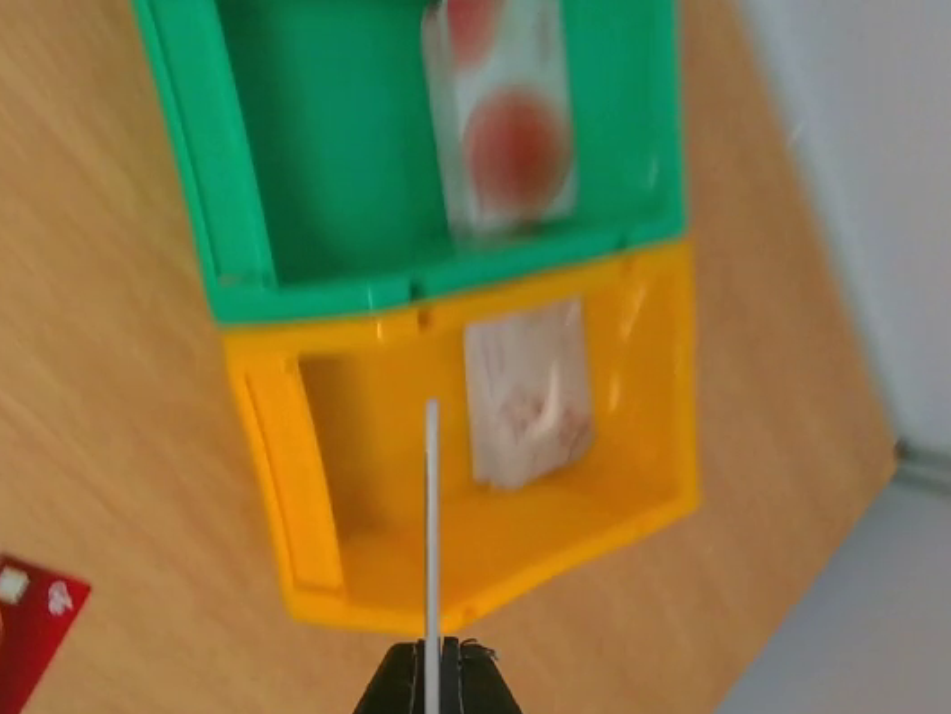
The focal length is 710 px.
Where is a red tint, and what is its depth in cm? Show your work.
Location: (518, 142)
Edge pixels: (518, 89), (518, 214)
Size in the image = 214 − 89 = 125 px
True size ≈ 5.0 cm
Depth = focal length × true size ÷ size in the image = 710 × 5.0 ÷ 125 = 28.4 cm
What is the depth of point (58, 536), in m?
0.263
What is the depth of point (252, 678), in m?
0.314
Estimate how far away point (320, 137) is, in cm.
28.0
